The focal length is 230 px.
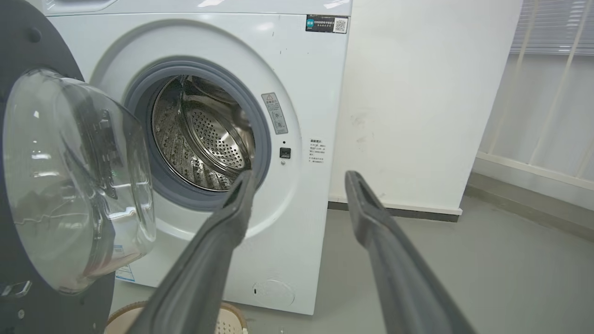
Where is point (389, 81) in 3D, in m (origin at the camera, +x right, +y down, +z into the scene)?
(0.377, -0.322, 0.905)

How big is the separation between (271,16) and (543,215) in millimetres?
1557

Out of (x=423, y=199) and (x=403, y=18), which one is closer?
(x=403, y=18)

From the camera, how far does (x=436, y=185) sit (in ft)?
3.39

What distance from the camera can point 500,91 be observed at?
1222 mm

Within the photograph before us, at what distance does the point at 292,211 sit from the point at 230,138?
488mm

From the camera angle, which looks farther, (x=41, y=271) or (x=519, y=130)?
(x=519, y=130)

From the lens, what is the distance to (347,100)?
94.7 centimetres

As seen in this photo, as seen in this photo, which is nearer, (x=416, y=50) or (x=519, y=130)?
(x=416, y=50)

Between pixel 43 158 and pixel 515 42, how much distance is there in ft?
5.77

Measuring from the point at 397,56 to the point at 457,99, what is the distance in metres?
0.30

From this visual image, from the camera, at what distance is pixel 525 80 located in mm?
1160

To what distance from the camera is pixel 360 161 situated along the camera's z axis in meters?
1.04

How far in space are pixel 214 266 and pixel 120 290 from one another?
2.830ft

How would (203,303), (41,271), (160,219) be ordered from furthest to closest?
(160,219) → (41,271) → (203,303)

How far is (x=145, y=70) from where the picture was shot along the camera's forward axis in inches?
17.98

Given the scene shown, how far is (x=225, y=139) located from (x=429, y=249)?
36.29 inches

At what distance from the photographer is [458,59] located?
842 mm

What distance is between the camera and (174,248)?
591 mm

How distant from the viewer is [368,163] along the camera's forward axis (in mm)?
1035

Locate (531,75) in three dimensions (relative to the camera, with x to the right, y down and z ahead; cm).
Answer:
(123.8, -45.5, 114.1)

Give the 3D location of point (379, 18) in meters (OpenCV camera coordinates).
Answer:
(0.312, -0.526, 0.831)

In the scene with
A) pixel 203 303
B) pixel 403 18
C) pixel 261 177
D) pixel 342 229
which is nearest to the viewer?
pixel 203 303
